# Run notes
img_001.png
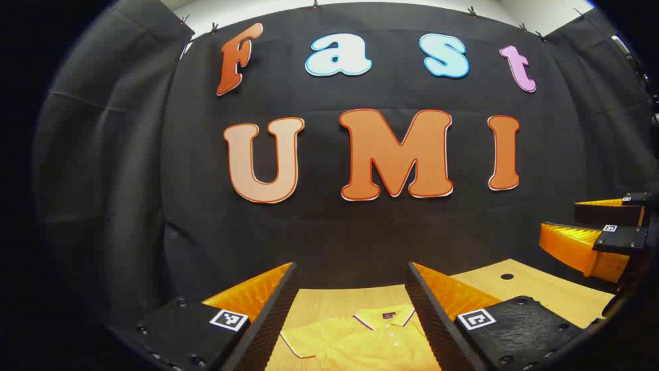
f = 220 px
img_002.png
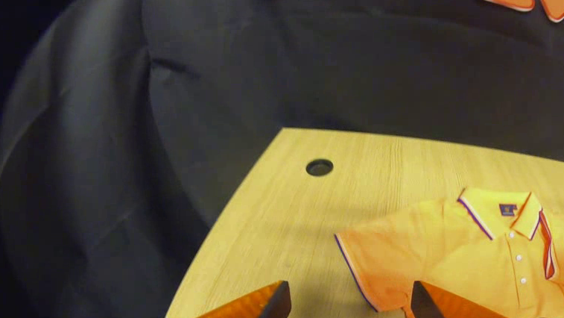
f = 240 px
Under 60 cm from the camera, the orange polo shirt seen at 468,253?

yes

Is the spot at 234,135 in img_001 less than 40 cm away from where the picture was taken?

no

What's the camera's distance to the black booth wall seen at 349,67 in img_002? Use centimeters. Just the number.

41.7

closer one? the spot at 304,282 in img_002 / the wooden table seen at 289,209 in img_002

spot at 304,282 in img_002

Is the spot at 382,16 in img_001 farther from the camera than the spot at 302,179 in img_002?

yes

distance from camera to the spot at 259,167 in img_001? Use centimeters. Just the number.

69.4

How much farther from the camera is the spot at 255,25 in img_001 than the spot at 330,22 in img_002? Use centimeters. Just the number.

31.3

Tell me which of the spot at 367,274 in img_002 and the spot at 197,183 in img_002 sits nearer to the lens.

spot at 367,274 in img_002

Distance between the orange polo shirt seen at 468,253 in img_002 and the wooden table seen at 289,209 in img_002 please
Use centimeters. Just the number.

29.8

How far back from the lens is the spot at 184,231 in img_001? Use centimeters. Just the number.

71.7

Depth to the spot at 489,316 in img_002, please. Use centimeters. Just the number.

5.5

